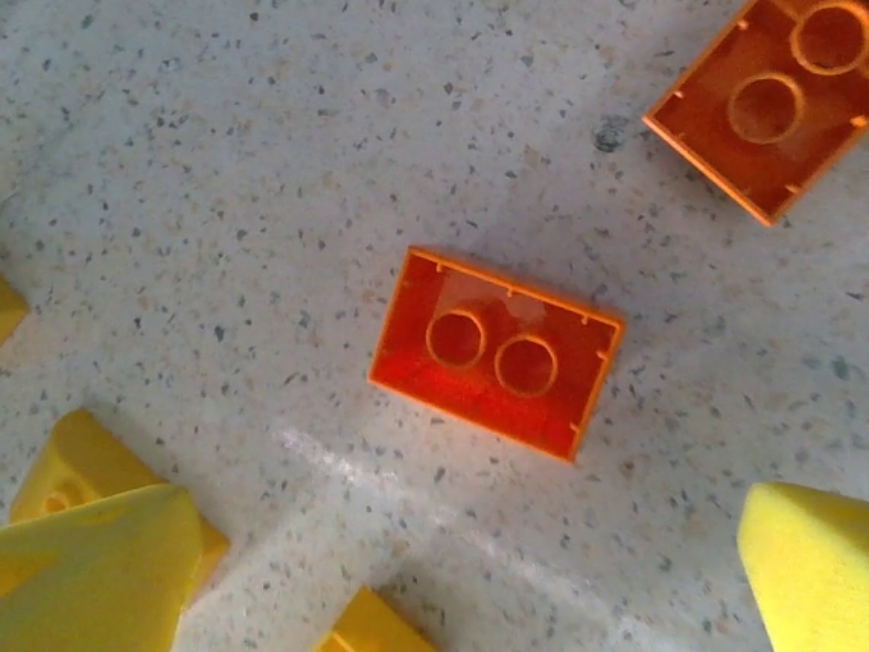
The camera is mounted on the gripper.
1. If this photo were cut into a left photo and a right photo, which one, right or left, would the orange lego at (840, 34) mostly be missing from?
left
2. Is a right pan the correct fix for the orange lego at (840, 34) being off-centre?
yes
